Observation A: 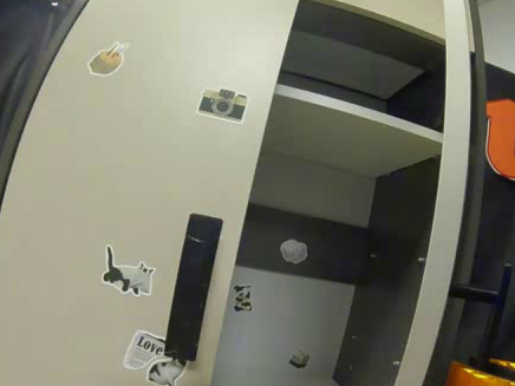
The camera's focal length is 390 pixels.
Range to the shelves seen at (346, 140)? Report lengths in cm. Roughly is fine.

52

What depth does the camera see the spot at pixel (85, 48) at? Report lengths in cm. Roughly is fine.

36

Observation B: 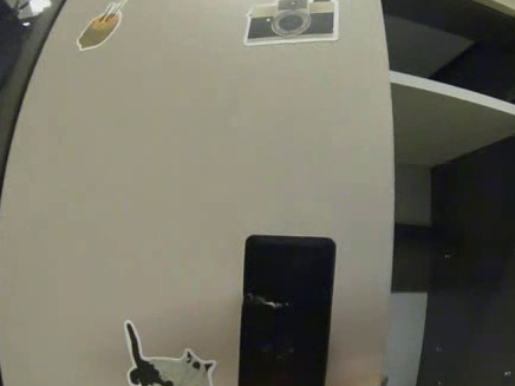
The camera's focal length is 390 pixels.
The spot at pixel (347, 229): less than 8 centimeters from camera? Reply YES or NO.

NO

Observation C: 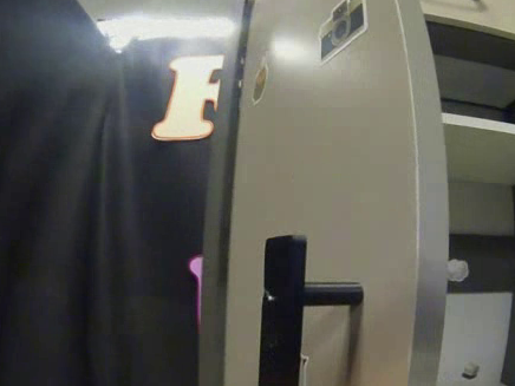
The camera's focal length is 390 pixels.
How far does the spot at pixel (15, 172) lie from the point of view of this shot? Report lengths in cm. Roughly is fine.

66

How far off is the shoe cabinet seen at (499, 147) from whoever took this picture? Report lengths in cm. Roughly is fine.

43

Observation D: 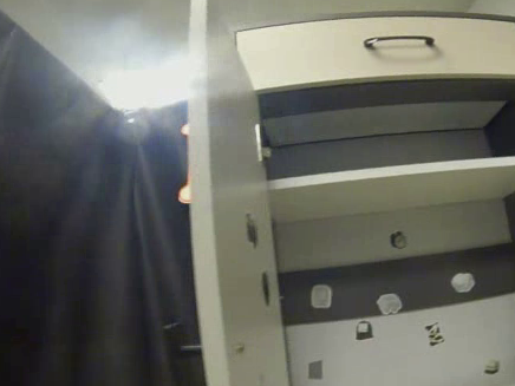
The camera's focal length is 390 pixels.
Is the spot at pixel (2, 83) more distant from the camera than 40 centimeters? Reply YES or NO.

YES

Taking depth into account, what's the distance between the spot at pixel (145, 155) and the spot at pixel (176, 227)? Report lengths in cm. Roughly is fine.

30

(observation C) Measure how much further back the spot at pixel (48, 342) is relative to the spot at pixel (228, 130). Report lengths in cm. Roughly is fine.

34

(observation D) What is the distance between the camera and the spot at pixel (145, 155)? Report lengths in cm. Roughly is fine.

116

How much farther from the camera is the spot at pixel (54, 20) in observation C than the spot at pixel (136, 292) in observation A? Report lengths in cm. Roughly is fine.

38

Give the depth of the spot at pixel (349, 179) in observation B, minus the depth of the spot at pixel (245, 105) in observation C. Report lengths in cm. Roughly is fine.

-18

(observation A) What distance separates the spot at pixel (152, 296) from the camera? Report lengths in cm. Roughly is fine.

33

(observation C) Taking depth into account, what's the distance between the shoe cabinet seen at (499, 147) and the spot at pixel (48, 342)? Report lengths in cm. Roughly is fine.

95

